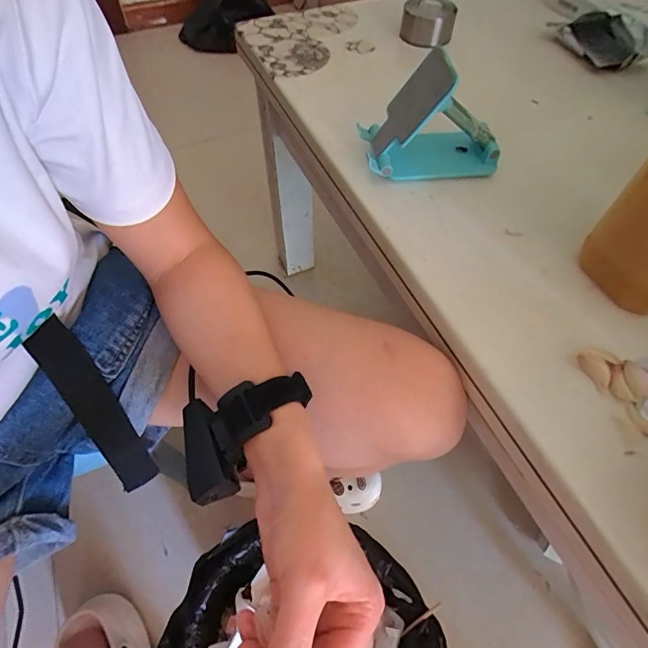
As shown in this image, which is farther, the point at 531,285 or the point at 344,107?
the point at 344,107

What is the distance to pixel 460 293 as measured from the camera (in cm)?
31.8

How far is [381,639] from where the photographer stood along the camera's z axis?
0.383 m

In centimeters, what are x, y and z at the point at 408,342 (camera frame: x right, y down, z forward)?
(6.5, 1.4, 30.8)

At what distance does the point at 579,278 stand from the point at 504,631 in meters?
0.548

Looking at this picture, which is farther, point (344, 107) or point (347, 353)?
point (344, 107)

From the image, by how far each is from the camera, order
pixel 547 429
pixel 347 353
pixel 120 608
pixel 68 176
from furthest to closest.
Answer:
pixel 120 608 → pixel 347 353 → pixel 547 429 → pixel 68 176

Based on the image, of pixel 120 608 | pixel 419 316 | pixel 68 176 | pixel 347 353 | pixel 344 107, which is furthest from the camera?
pixel 120 608

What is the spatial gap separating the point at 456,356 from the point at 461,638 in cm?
51.7

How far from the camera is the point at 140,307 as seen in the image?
357 millimetres

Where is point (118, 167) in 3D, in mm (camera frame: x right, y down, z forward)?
(-121, -92, 238)

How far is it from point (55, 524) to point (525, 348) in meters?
0.440

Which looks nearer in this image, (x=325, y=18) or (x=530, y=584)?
(x=325, y=18)

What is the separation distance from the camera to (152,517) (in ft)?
2.176

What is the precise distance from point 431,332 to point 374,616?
0.197 m

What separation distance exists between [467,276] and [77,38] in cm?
28.5

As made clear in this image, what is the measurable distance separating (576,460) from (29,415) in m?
0.376

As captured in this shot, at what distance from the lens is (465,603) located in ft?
1.980

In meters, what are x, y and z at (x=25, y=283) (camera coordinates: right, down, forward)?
(-0.159, -0.022, 0.215)

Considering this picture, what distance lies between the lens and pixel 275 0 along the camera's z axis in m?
1.686

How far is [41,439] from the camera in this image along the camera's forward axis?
1.032 feet

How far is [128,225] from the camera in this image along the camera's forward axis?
0.274 metres

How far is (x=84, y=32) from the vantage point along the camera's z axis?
0.182 meters
